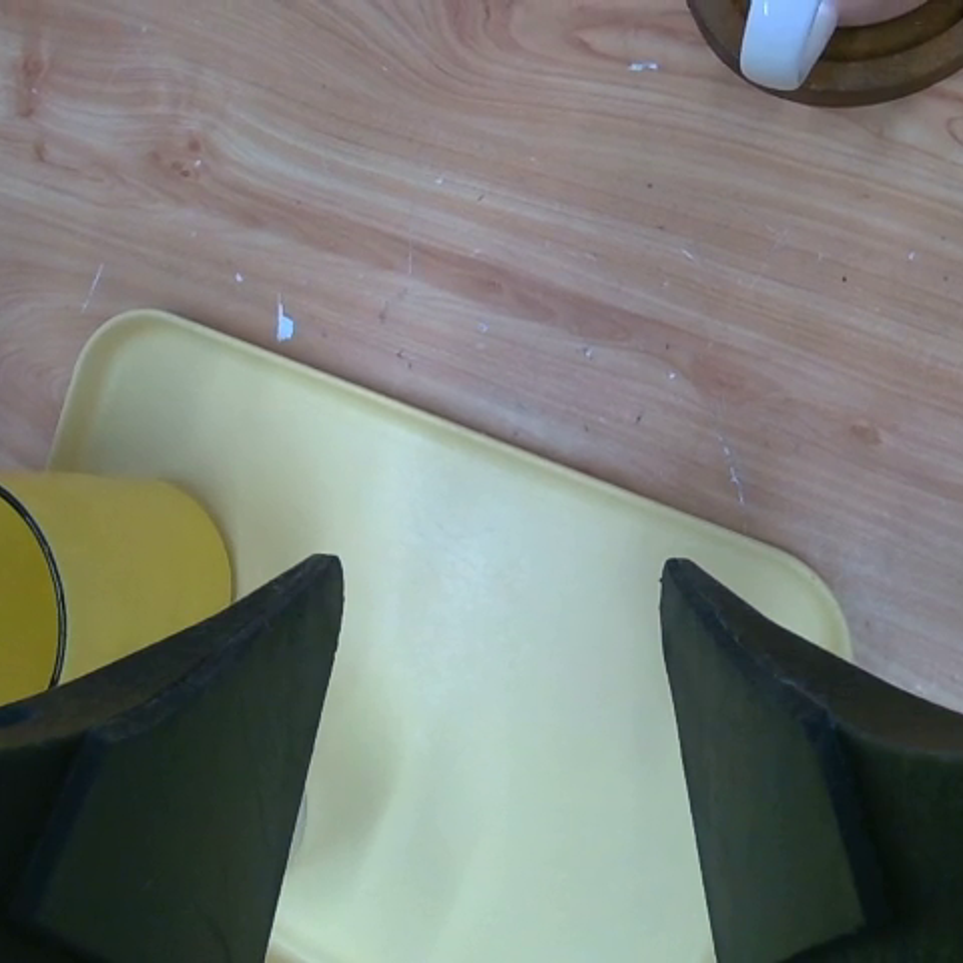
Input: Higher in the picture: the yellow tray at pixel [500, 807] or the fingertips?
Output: The fingertips
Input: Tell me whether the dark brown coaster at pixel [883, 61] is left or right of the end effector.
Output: Right
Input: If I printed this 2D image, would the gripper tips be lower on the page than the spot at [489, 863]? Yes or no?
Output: No
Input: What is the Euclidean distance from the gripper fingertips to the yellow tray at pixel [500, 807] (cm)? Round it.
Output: 16 cm
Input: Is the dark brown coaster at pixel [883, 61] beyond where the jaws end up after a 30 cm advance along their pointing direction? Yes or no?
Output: No
